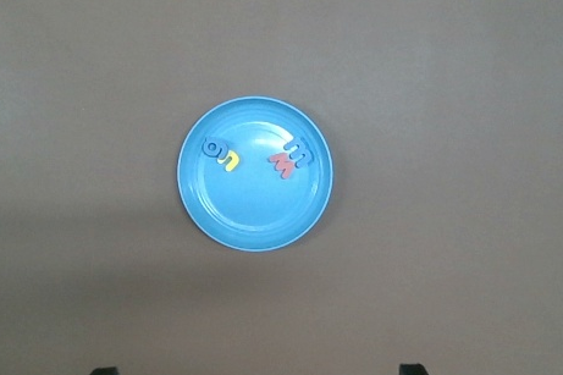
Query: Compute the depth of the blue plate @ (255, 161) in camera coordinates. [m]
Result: About 0.617 m
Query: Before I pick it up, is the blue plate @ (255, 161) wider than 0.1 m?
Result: Yes
